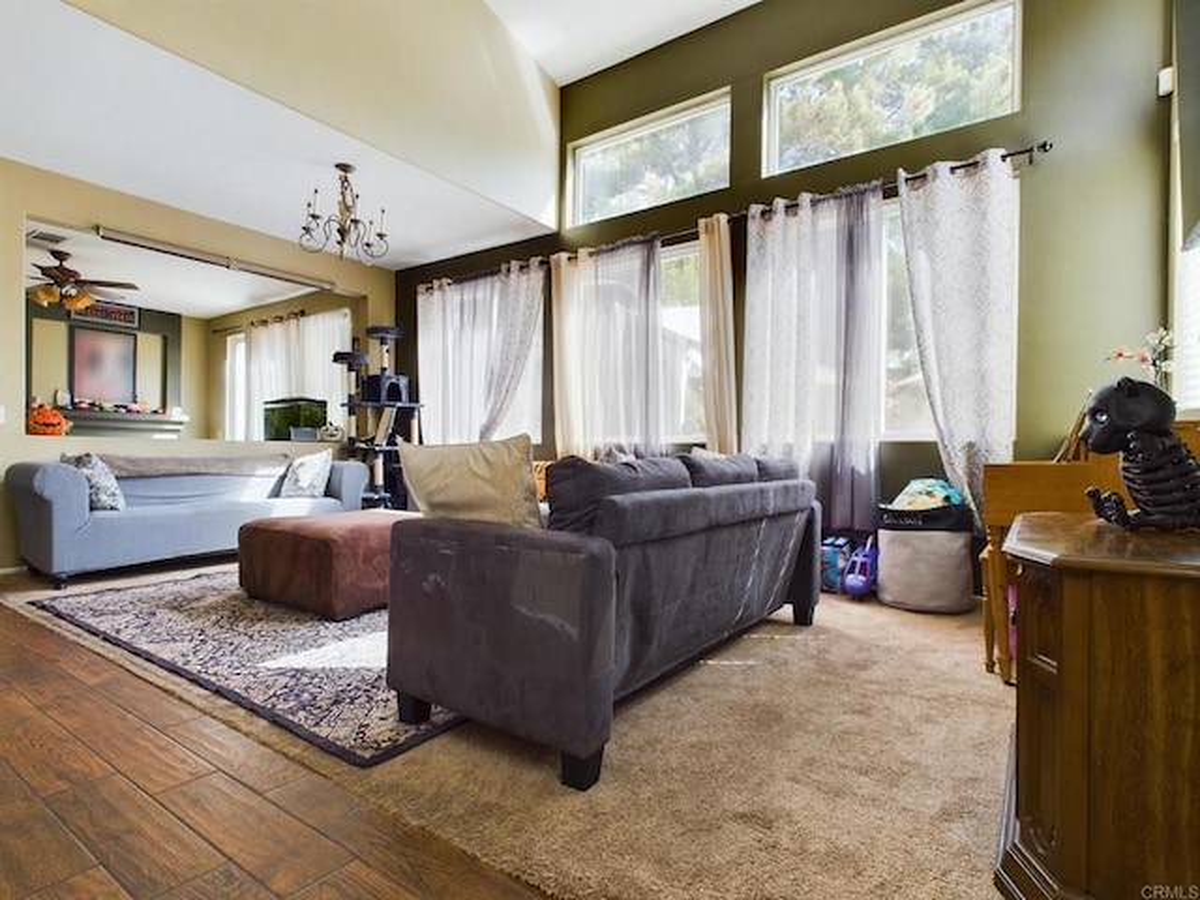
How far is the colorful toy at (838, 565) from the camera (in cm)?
374.6
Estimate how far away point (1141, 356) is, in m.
2.508
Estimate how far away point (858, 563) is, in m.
3.625
